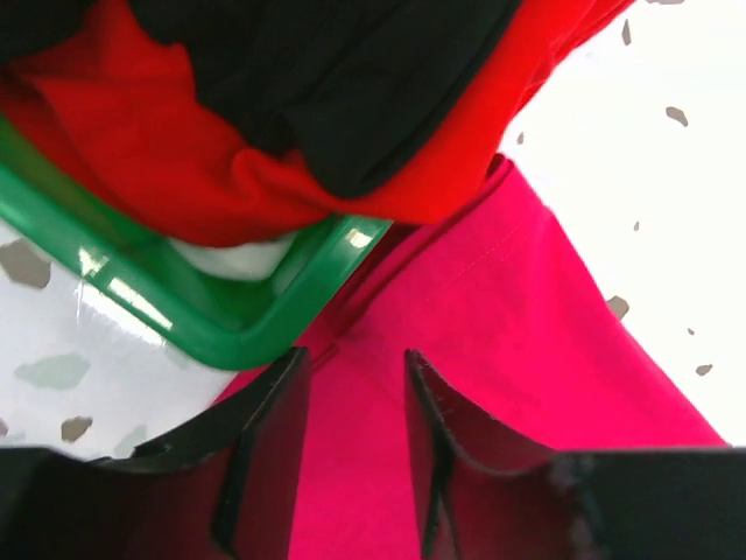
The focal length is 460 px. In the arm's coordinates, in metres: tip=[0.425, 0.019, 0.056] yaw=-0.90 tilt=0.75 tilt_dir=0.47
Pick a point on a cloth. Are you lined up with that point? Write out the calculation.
Cloth: pixel (487, 291)
Going straight down, the gripper lands at: (344, 338)
Gap right in the picture: about 0.058 m
Gap up in the picture: about 0.017 m
Picture right, in the arm's axes = (cos(yaw), sin(yaw)) = (cos(-0.90), sin(-0.90)) = (0.622, -0.783)
Picture up, in the arm's axes = (-sin(yaw), cos(yaw)) = (0.783, 0.622)
Move = gap right * picture right + gap up * picture up = 0.058 * (0.622, -0.783) + 0.017 * (0.783, 0.622) = (0.049, -0.035) m
Target = tip + move = (0.425, 0.019) + (0.049, -0.035) = (0.474, -0.016) m
Distance to move = sqrt(0.049^2 + (-0.035)^2) = 0.060 m
Lined up (within 0.02 m)? 0.060 >= 0.02, so no
